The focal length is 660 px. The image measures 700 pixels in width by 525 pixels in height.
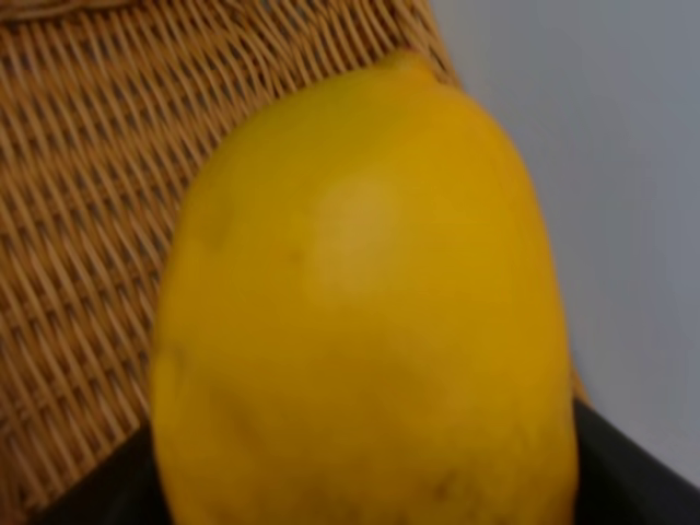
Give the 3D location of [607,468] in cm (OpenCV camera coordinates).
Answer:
(3.2, 2.5, 8.3)

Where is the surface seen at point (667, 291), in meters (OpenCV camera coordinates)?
(0.121, 0.009, 0.253)

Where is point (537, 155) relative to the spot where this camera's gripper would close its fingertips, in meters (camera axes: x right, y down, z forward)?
(0.067, -0.073, 0.133)

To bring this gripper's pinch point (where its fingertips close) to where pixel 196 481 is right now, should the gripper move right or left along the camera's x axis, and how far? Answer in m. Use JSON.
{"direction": "left", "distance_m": 0.023}

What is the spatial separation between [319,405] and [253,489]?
13mm

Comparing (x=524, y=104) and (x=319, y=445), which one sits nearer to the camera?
(x=319, y=445)

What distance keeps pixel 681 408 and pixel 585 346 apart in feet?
0.144

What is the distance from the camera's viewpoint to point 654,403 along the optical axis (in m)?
0.268

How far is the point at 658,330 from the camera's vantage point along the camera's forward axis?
0.260 m

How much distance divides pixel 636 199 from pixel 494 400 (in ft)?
0.646

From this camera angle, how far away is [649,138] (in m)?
0.235

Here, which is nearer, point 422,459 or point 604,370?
point 422,459

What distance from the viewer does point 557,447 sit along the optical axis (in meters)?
0.081

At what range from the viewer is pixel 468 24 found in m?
0.244

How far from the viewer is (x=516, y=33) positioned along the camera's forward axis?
0.238m

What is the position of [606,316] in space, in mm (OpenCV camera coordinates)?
(102, 20, 265)

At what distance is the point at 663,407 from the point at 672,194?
0.288 feet

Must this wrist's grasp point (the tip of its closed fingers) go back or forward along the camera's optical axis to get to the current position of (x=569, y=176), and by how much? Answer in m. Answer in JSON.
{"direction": "forward", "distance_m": 0.131}

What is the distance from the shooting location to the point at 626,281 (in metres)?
0.258

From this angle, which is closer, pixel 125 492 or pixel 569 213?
pixel 125 492

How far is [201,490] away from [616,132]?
0.209m

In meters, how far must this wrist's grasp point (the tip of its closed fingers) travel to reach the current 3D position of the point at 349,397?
0.051

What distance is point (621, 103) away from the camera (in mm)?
235

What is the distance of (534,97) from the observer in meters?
0.244

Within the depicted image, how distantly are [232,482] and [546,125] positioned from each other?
206mm
